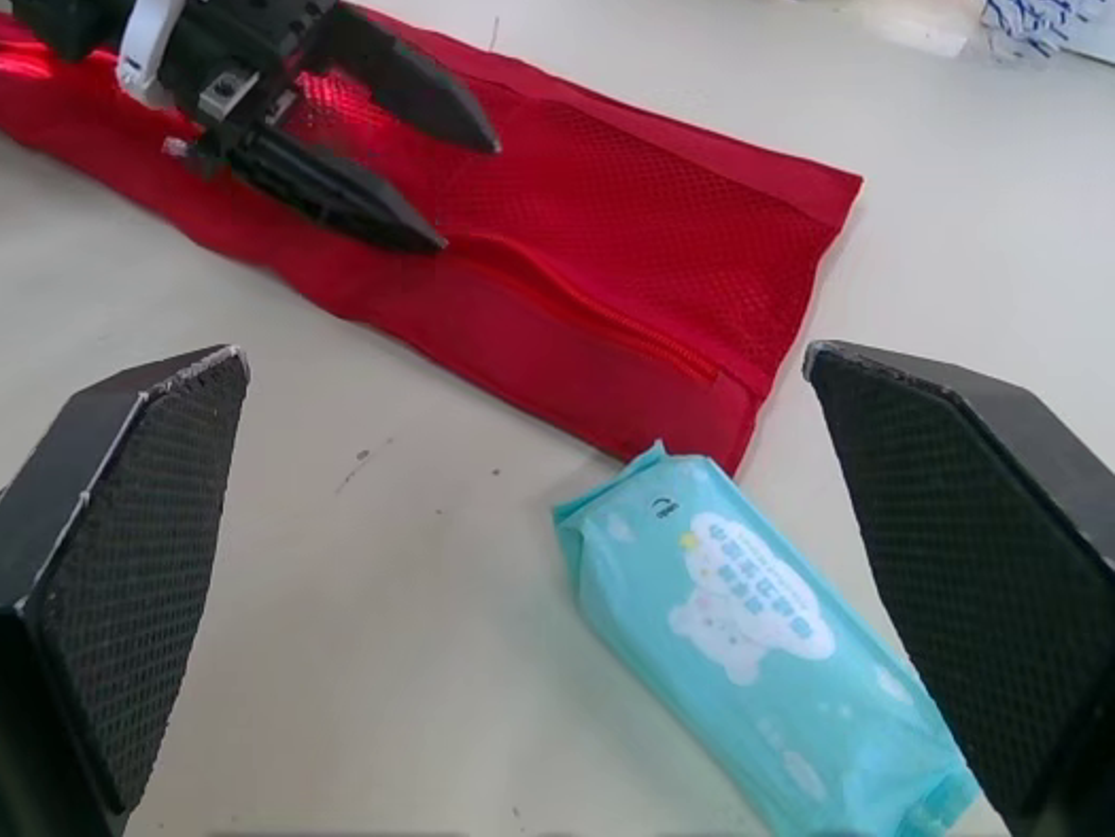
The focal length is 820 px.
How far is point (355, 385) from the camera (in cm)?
25.0
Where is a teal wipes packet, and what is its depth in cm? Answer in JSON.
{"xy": [740, 636], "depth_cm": 18.0}
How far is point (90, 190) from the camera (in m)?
0.305
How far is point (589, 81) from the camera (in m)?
0.386
